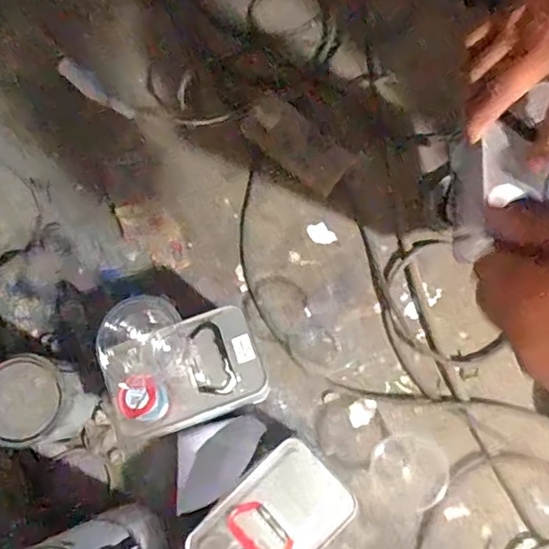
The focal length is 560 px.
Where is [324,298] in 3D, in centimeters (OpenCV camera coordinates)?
(7.5, 3.6, 84.4)

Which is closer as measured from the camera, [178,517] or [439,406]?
[178,517]

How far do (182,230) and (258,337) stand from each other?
8.07 inches

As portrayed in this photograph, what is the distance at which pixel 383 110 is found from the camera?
923mm

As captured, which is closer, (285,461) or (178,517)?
(285,461)

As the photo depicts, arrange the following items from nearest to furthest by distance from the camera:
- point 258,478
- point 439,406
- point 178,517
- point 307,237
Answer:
point 258,478, point 178,517, point 439,406, point 307,237

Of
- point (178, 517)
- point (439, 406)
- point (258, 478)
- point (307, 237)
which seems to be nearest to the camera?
point (258, 478)

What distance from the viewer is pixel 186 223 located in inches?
34.32

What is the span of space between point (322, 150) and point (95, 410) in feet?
1.73

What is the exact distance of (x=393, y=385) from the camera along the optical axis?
2.660 ft

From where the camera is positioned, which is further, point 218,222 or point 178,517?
point 218,222

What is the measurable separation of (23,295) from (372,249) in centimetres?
52.9

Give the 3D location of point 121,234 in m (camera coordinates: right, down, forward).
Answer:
(-0.234, -0.060, 0.856)

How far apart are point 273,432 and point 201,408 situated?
0.531 ft

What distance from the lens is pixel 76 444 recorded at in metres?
0.78

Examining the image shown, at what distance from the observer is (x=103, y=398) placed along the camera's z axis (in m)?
0.79

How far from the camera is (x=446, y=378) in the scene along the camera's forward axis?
0.81 meters

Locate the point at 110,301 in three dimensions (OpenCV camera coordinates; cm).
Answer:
(-25.1, 4.1, 85.8)

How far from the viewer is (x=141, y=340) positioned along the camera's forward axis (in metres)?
0.65

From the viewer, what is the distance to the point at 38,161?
920 millimetres

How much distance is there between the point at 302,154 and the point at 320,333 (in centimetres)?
29.5

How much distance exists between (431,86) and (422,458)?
0.59 m

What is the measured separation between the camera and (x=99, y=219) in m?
0.86
